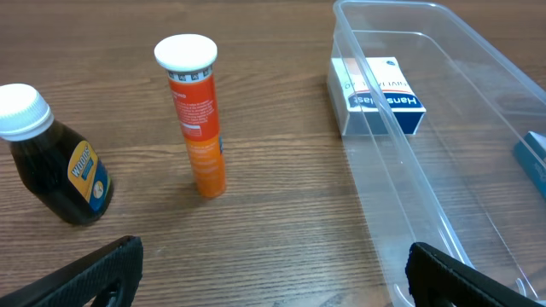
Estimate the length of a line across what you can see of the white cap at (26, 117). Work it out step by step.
Real size ≈ 3.3 cm
Edge pixels: (26, 84), (26, 139)
Apparent size = 139 - 84 = 55 px
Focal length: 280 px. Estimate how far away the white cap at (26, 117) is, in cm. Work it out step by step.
Depth = focal length * real size / apparent size = 280 * 3.3 / 55 = 16.8 cm
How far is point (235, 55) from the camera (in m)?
0.410
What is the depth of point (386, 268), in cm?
21.3
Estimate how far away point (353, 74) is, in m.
0.248
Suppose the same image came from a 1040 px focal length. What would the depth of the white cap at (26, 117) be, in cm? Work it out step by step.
Depth = focal length * real size / apparent size = 1040 * 3.3 / 55 = 62.4 cm
